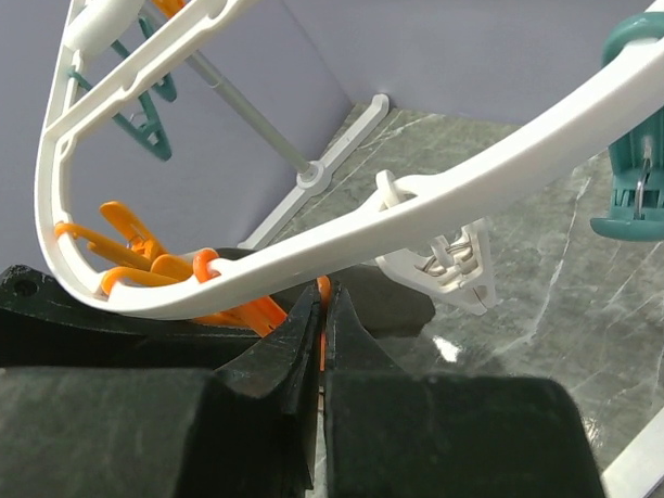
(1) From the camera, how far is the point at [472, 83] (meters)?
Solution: 0.577 m
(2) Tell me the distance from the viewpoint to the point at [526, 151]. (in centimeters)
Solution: 8.4 cm
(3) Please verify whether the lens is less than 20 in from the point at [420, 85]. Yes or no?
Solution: No
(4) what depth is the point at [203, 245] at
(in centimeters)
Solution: 72.5 cm
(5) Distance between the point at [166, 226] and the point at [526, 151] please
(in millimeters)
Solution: 661 mm
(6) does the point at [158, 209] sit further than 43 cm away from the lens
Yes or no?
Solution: Yes
